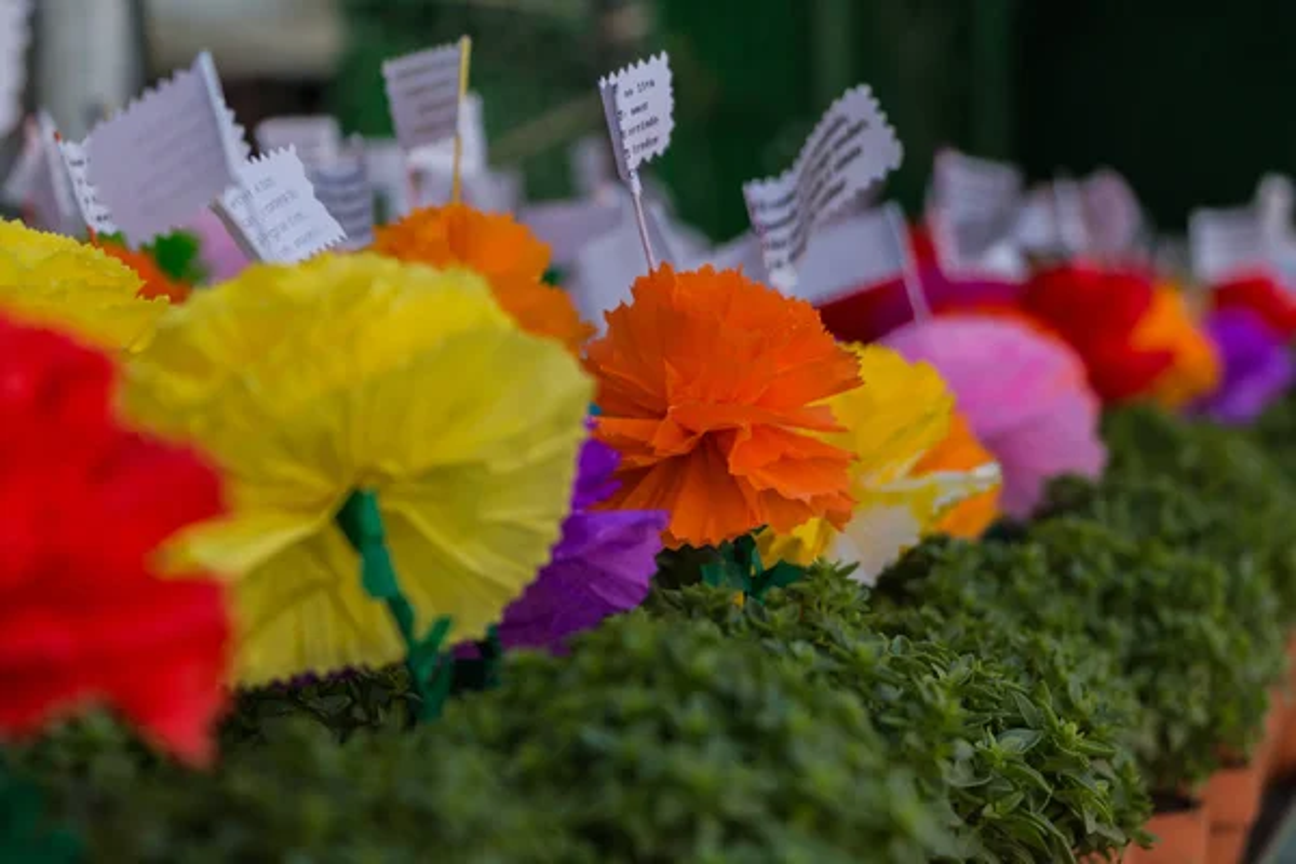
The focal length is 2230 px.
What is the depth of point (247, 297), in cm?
51.9
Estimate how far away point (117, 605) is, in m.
0.452
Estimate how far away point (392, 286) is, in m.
0.523
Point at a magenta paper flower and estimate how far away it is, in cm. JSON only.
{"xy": [1014, 398], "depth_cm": 88.3}
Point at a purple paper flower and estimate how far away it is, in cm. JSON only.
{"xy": [588, 562], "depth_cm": 58.8}
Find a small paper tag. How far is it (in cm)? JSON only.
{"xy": [821, 180], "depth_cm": 72.1}
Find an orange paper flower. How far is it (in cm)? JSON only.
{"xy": [722, 407], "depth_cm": 60.1}
